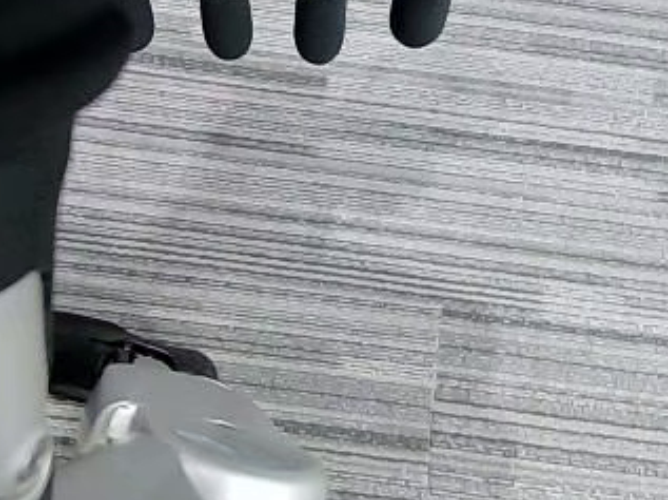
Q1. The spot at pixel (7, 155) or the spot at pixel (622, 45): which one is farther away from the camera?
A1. the spot at pixel (622, 45)

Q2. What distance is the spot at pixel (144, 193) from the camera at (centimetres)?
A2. 58.3 cm

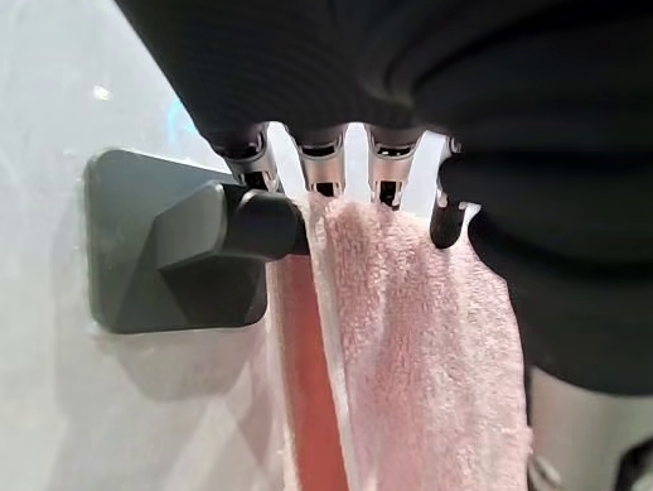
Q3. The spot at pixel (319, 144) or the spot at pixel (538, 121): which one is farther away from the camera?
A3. the spot at pixel (319, 144)

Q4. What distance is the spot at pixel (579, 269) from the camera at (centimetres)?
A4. 5.7 cm

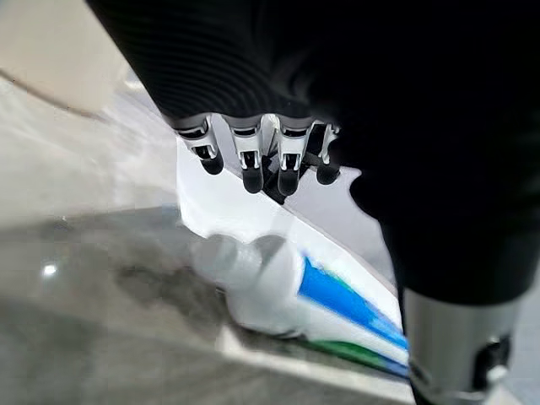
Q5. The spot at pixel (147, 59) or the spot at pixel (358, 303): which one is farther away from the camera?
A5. the spot at pixel (358, 303)

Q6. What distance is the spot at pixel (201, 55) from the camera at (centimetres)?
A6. 6.9 cm

